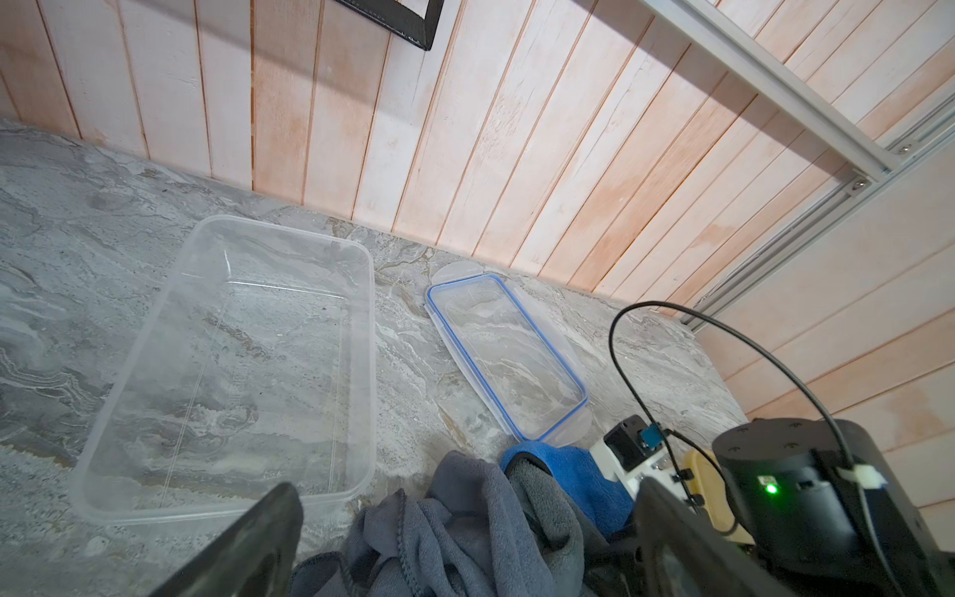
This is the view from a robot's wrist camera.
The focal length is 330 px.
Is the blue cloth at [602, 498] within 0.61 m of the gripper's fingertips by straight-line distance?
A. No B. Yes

B. Yes

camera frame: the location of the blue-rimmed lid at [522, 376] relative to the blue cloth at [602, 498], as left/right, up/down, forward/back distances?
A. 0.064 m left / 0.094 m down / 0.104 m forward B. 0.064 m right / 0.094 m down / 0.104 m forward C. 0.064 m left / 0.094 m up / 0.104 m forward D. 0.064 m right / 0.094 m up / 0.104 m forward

C. 0.064 m left / 0.094 m up / 0.104 m forward

